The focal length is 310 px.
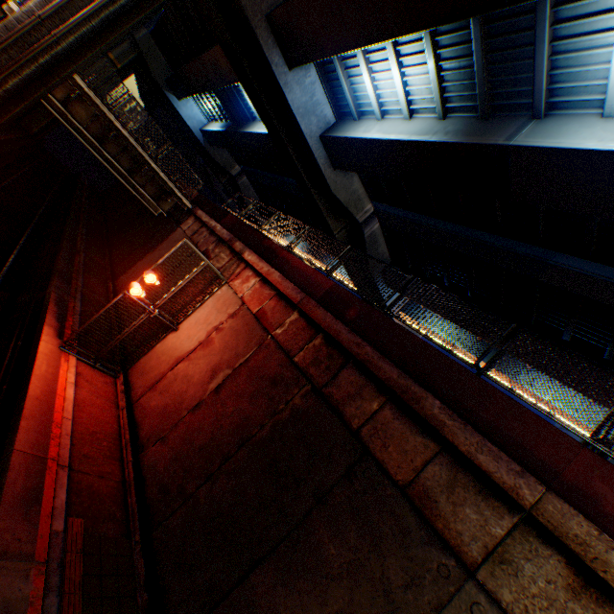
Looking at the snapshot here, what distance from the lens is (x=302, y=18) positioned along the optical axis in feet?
39.1

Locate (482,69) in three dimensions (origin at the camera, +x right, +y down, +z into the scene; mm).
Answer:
(5422, -7354, 9508)

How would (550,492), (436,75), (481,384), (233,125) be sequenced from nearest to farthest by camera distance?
(550,492) → (481,384) → (436,75) → (233,125)

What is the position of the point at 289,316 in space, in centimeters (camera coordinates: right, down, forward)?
(-49, 25, 845)

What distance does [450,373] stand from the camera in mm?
5711

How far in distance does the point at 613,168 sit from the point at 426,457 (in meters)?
8.63

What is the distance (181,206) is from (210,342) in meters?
13.3

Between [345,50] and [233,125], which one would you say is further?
[233,125]

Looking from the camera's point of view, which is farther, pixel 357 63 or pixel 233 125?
pixel 233 125

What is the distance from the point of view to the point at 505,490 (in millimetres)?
4113

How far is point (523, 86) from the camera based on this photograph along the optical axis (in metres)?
9.30

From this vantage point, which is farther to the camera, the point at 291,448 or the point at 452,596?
the point at 291,448

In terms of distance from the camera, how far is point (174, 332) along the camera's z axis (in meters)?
10.8

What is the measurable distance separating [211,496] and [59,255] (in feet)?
47.2

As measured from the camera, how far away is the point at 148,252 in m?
17.2

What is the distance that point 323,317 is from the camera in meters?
7.58

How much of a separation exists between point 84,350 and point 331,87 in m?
16.5

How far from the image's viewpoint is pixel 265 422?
22.3 feet

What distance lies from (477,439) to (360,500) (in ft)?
6.84

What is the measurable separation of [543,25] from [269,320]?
33.8 ft

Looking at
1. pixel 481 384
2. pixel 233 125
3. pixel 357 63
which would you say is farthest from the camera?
pixel 233 125

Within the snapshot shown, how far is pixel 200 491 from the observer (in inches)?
256

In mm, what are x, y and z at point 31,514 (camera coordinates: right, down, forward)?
(-4654, 3504, 5180)
